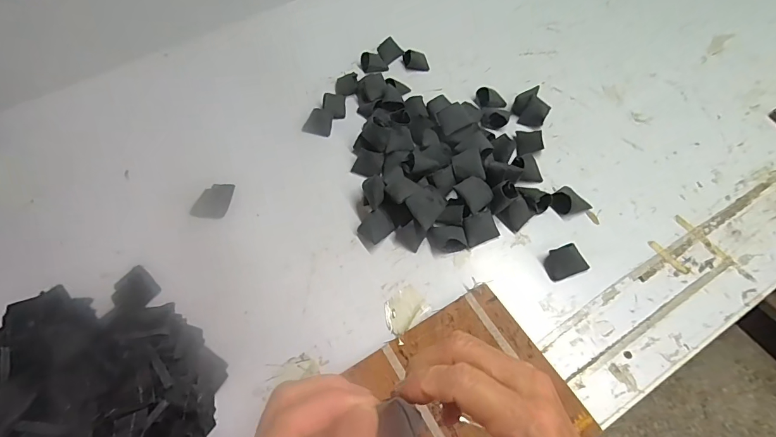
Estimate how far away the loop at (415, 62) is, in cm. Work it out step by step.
Edges: (402, 62), (427, 62)
Real span: about 4.2 cm
Span in pixels = 427 - 402 = 25 px
Focal length: about 400 px
Distance = focal length * real span / span in pixels = 400 * 4.2 / 25 = 67.2 cm
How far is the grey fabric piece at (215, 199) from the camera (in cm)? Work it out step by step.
Edges: (190, 214), (234, 185)
Real span: about 7.4 cm
Span in pixels = sqrt((234 - 190)^2 + (214 - 185)^2) = 53 px
Distance = focal length * real span / span in pixels = 400 * 7.4 / 53 = 55.8 cm
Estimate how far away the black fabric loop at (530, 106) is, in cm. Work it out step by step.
Edges: (521, 92), (539, 126)
Real span: about 5.7 cm
Span in pixels = sqrt((539 - 521)^2 + (126 - 92)^2) = 38 px
Distance = focal length * real span / span in pixels = 400 * 5.7 / 38 = 60.0 cm
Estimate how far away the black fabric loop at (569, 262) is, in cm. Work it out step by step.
Edges: (545, 269), (581, 255)
Real span: about 4.6 cm
Span in pixels = sqrt((581 - 545)^2 + (269 - 255)^2) = 39 px
Distance = focal length * real span / span in pixels = 400 * 4.6 / 39 = 47.2 cm
